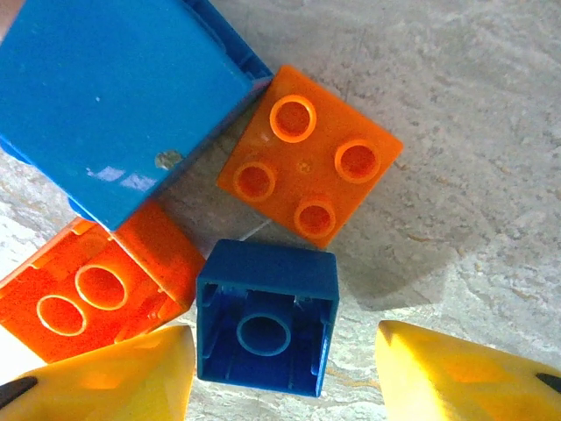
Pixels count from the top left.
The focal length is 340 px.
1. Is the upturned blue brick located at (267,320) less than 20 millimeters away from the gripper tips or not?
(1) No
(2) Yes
2
